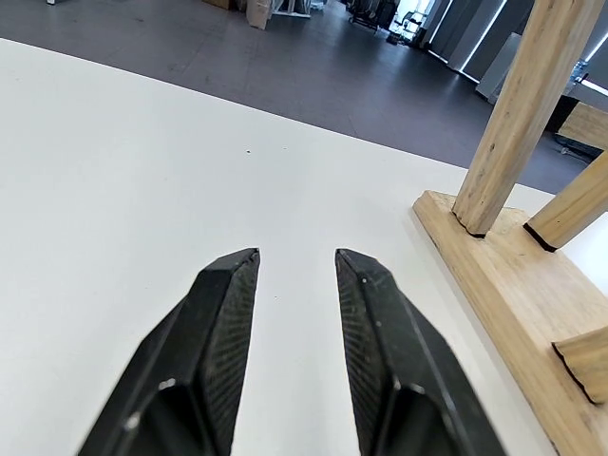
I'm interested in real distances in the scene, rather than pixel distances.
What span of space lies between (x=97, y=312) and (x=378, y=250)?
0.20m

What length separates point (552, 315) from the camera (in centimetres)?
21.3

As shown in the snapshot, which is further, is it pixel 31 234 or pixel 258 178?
pixel 258 178

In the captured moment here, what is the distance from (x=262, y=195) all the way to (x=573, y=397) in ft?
0.82

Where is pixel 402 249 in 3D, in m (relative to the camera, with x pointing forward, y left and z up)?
(0.261, -0.090, -0.006)

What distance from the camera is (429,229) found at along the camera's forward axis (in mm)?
287

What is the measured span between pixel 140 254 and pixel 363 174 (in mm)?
249

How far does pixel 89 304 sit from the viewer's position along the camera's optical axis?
148 millimetres

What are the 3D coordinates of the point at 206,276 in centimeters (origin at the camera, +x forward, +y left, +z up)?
(7.2, 2.4, -0.9)

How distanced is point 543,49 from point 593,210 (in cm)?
15.8

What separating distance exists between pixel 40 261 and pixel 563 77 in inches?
13.15

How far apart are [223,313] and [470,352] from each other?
202 mm

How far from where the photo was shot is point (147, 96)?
30.7cm

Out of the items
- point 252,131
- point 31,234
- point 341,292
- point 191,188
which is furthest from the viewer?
point 252,131

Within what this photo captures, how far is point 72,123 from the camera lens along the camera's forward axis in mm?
240

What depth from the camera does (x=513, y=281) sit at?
23.0 centimetres

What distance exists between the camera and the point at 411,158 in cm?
41.4

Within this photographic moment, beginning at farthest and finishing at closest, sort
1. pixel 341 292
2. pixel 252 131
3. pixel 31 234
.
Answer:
pixel 252 131 > pixel 31 234 > pixel 341 292

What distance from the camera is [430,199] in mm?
290

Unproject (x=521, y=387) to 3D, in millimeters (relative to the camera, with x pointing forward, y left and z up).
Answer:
(191, -145, -96)

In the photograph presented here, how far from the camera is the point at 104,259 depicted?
167 millimetres

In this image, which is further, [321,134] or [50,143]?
[321,134]

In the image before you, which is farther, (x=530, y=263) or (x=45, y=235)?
(x=530, y=263)
